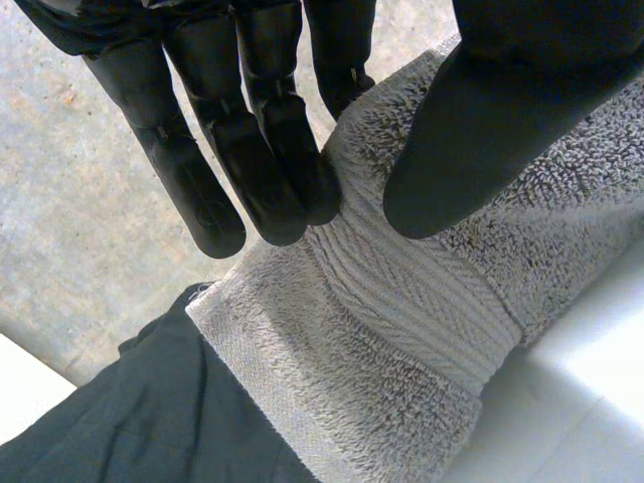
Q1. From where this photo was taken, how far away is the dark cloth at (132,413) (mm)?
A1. 235

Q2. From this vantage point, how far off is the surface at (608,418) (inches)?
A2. 6

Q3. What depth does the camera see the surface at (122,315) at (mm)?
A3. 627

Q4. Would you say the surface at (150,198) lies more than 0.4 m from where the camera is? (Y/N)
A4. Y

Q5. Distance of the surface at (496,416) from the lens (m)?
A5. 0.18

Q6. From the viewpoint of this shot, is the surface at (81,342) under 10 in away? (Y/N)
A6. N

